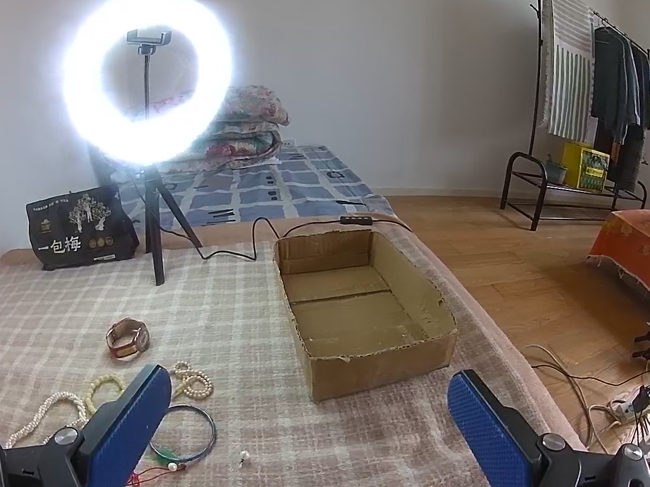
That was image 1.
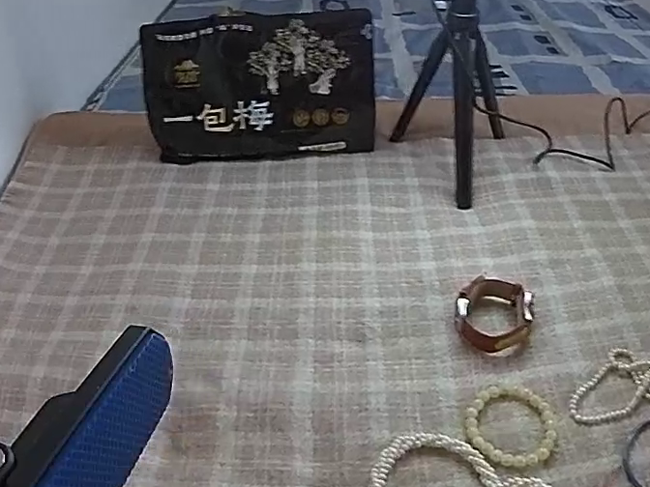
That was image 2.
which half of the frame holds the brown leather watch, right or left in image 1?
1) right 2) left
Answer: 2)
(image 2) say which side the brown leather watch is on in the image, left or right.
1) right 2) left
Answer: 1)
